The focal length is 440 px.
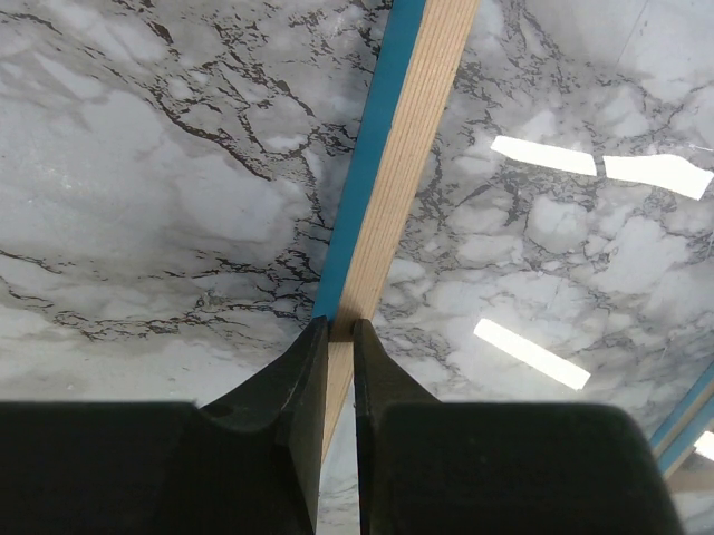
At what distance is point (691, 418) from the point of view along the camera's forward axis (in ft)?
1.18

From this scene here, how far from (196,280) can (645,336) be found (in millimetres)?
259

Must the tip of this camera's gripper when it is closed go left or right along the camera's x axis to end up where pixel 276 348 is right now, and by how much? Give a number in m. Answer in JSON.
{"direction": "left", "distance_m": 0.026}

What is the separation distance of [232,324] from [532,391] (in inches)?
7.08

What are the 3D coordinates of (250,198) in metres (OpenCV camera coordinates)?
(-0.034, -0.023, 0.135)

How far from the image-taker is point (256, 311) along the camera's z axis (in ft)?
0.51

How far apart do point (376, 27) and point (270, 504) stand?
0.12m

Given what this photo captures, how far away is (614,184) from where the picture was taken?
186mm

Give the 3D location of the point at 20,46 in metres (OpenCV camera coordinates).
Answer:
(-0.077, -0.051, 0.098)

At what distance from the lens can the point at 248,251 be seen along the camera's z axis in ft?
0.47

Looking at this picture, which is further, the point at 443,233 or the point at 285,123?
the point at 443,233

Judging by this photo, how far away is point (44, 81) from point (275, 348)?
0.354 feet

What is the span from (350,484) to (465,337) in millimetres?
105

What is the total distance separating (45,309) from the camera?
0.13 meters

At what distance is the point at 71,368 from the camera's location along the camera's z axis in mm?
143

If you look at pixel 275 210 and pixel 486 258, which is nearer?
pixel 275 210

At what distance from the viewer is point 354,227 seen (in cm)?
13.7

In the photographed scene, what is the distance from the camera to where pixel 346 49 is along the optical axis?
0.12 meters

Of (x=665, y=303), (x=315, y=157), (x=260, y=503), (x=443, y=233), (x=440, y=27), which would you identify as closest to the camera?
(x=260, y=503)

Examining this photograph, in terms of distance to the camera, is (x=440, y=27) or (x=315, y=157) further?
(x=315, y=157)

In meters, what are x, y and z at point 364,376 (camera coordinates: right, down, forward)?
(0.001, 0.022, 0.094)

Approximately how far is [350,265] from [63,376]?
10.2 cm

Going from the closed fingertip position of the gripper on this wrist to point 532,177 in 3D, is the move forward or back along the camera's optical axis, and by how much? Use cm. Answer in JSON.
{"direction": "forward", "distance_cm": 2.0}

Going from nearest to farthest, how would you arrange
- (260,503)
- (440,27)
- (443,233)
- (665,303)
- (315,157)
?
(260,503), (440,27), (315,157), (443,233), (665,303)

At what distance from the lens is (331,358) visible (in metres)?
0.15

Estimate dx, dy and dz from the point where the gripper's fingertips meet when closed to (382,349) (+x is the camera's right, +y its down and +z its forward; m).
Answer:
(0.012, 0.001, -0.035)

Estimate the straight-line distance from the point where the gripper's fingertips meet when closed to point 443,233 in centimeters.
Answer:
5.4
